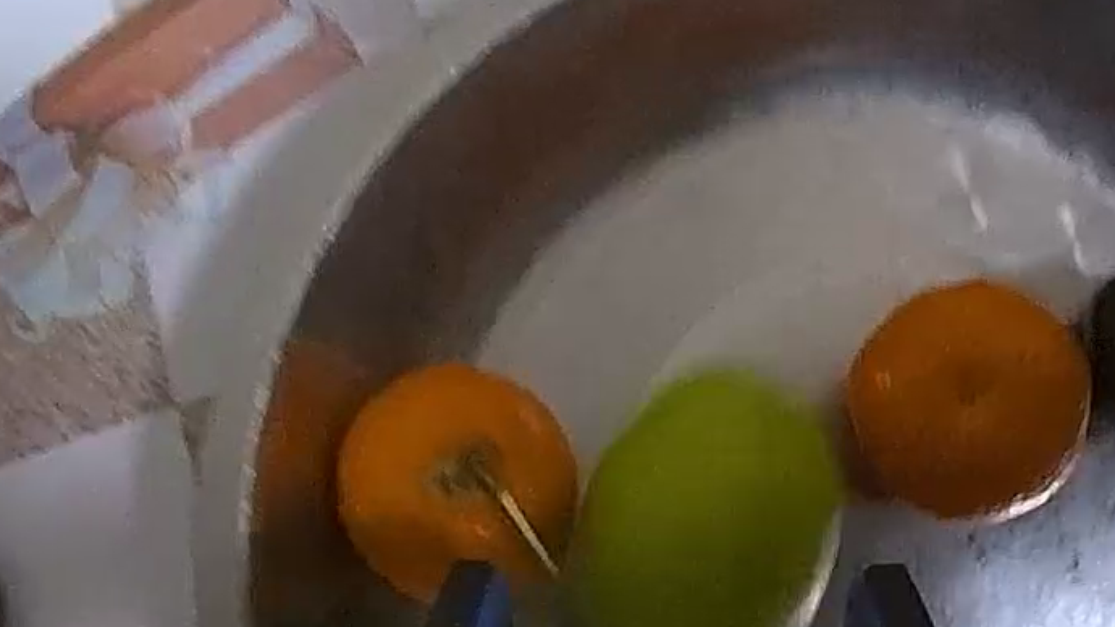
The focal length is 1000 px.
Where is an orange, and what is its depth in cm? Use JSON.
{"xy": [970, 395], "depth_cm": 14.6}
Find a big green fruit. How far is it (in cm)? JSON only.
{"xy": [710, 511], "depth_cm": 14.0}
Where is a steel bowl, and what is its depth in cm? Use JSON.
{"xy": [718, 139], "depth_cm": 18.9}
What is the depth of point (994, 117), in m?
0.20
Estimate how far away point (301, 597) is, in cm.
14.0
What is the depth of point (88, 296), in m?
0.17
